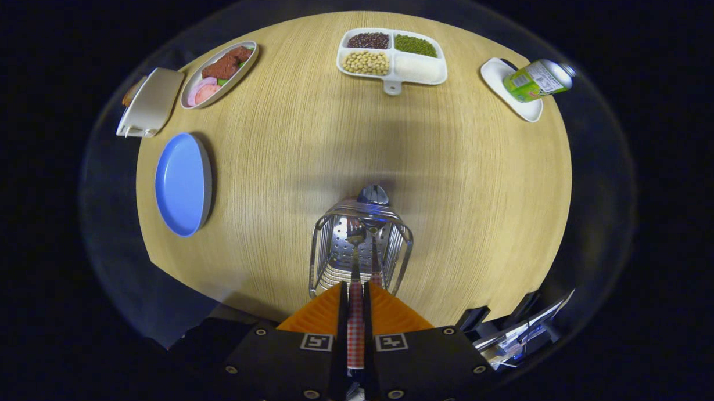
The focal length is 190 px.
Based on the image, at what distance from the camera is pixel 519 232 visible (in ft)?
0.68

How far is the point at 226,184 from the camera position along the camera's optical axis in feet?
0.78

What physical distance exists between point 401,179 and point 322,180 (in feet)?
0.30

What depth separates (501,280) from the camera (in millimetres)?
217

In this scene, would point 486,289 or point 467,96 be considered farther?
point 486,289

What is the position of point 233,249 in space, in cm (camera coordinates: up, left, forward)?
(-8.7, 19.9, 24.9)

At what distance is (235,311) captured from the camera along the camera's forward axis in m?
0.28

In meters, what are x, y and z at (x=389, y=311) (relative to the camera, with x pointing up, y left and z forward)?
(-0.075, -0.019, 0.092)

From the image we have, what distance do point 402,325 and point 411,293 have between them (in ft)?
0.59

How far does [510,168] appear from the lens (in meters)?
0.20

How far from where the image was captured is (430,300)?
0.23 metres

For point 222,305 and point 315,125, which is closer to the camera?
point 315,125

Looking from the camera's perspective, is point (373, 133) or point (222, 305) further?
point (222, 305)

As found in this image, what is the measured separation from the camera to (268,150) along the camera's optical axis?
0.23m

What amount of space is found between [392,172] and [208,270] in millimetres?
392

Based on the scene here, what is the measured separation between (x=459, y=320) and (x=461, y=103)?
1.293 feet

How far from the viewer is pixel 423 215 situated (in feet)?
0.71
